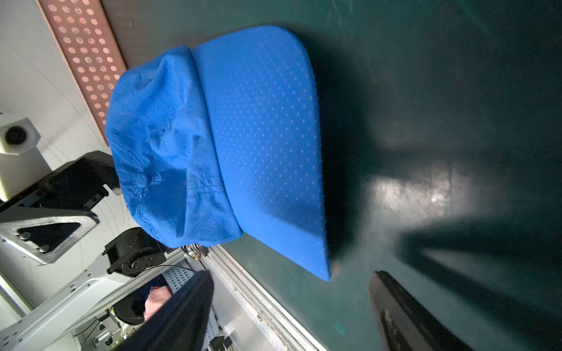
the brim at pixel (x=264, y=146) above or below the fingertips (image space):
above
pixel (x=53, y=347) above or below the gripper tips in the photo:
below
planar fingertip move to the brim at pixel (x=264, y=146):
left 0.015m, up 0.047m
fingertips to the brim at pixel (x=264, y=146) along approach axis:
0.049m
